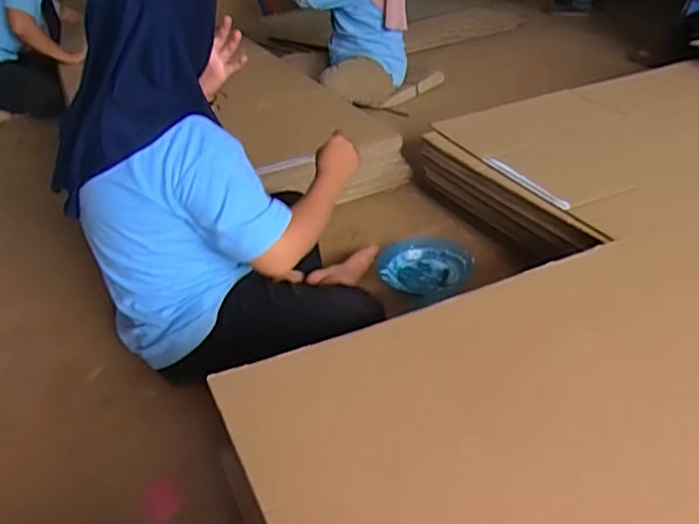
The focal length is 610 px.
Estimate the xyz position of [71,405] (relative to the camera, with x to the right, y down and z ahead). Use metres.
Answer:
(-0.497, 0.256, 1.086)

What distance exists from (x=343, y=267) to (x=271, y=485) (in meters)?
0.731

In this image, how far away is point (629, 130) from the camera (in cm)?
154.7

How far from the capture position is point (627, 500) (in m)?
0.594

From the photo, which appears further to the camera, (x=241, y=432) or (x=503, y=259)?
(x=503, y=259)

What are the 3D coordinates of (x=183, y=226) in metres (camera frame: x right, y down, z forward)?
(-0.267, -0.057, 0.980)

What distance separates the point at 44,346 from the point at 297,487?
30.32 inches

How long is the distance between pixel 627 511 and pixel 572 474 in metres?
0.061

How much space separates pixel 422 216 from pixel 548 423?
0.941 m

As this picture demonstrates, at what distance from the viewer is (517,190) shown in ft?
4.444

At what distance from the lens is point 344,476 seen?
664mm

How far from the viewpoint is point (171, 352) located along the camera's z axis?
106.4 cm

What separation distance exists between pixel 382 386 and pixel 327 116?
4.557ft

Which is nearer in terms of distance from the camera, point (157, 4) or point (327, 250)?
point (157, 4)

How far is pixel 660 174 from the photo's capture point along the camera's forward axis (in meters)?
1.405

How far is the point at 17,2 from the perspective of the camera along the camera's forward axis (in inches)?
87.62

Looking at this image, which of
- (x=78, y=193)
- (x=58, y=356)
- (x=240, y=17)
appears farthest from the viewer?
(x=240, y=17)

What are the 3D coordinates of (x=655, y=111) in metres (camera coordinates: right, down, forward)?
(0.787, -0.388, 1.565)

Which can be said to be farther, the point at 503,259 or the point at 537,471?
the point at 503,259

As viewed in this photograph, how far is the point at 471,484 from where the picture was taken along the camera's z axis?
2.135 ft

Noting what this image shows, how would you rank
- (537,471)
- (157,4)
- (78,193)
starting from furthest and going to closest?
(78,193)
(157,4)
(537,471)

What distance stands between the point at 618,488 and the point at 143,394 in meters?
0.819

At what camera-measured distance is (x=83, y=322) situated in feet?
4.031
